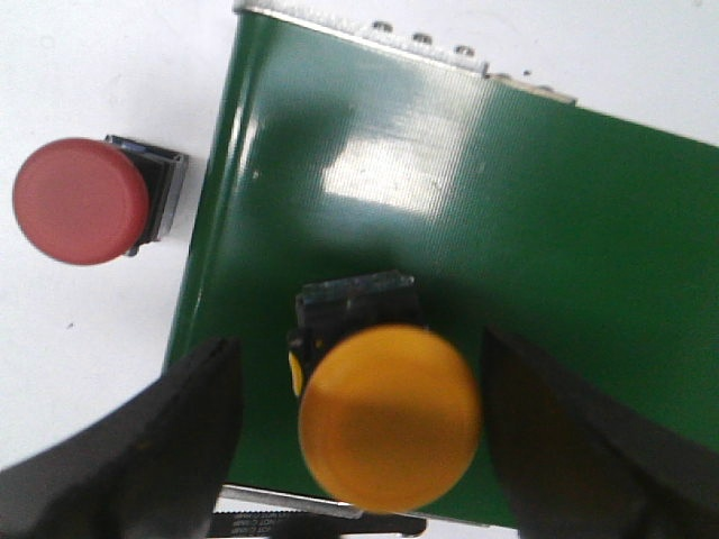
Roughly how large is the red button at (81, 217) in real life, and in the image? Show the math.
Actual span ≈ 3.7 cm
Endpoints: (81, 139), (81, 263)
Span in pixels = 263 - 139 = 124 px
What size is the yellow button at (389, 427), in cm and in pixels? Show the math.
Actual span ≈ 4.0 cm
Endpoints: (389, 326), (389, 511)
Span in pixels = 511 - 326 = 185 px
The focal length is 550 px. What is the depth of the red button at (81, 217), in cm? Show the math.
Distance = focal length * actual span / span in pixels = 550 * 3.7 / 124 = 16.4 cm
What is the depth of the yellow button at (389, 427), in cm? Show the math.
Distance = focal length * actual span / span in pixels = 550 * 4.0 / 185 = 11.9 cm
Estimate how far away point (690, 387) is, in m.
0.206
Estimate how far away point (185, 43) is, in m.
0.232
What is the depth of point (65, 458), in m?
0.072
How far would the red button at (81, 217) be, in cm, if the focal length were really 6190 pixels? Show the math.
Distance = focal length * actual span / span in pixels = 6190 * 3.7 / 124 = 184.7 cm
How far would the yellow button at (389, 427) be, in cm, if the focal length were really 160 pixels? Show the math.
Distance = focal length * actual span / span in pixels = 160 * 4.0 / 185 = 3.5 cm
